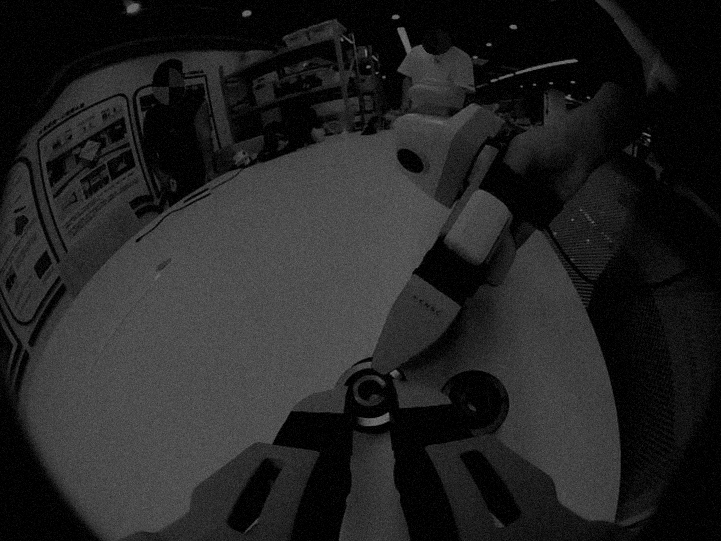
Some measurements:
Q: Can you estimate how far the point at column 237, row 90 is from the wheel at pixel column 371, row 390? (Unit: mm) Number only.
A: 3126
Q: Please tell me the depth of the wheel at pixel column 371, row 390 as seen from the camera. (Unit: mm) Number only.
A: 124
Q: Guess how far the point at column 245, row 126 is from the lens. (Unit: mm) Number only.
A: 2091
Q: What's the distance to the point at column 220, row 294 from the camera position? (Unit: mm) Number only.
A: 232
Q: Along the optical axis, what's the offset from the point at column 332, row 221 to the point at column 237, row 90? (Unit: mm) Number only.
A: 1476
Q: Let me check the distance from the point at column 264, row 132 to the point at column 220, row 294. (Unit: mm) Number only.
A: 1259
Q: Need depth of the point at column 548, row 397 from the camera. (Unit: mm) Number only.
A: 108
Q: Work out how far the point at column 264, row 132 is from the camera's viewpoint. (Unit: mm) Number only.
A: 1081
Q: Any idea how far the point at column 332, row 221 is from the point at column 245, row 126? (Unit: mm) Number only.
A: 2764
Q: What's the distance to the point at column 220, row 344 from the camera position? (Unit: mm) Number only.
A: 179
